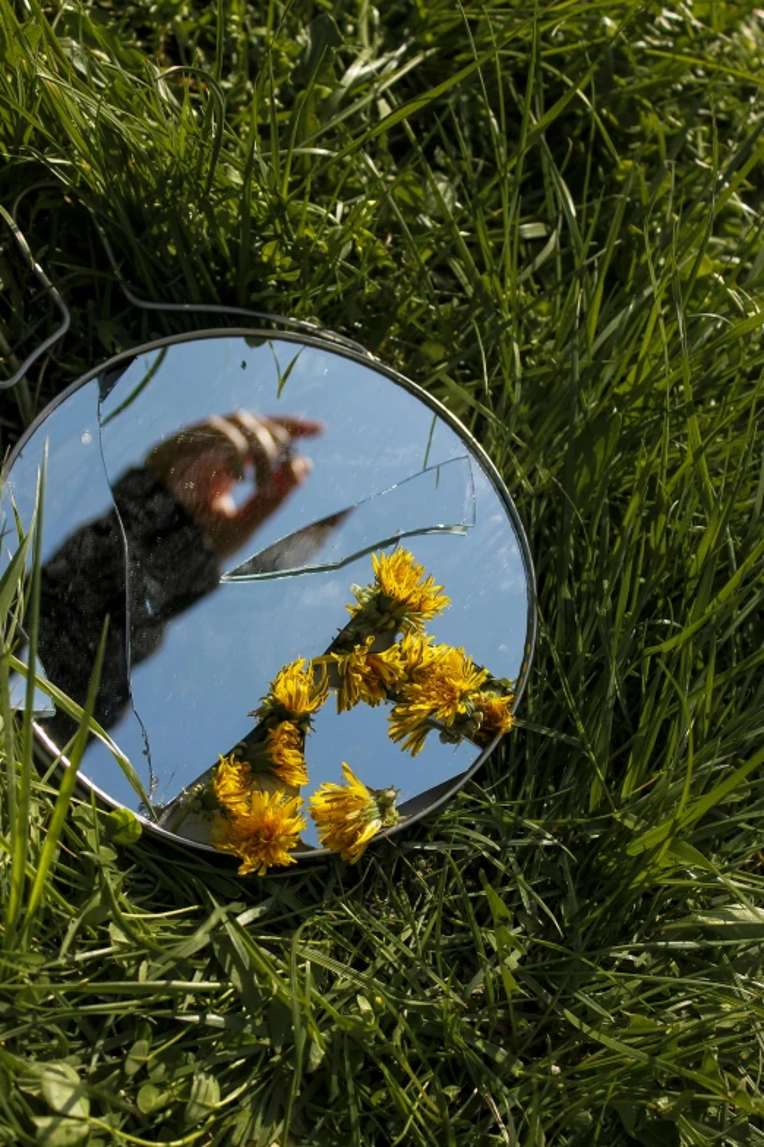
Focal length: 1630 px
Query: How far away does the spot at pixel 328,979 sit from the point where this was shot, in inches? No need to be exact.
Result: 21 inches.
Query: distance camera the broken glass fragment located at 372,525
[inches] No need to be exact.
Result: 22 inches.
Query: i need the depth for the yellow dandelion flower located at 435,698
[inches] No need to be exact.
Result: 21 inches.
Query: What's the camera depth reading for the metal mirror frame located at 476,448, in inches? No need to be exact.
Result: 23 inches.
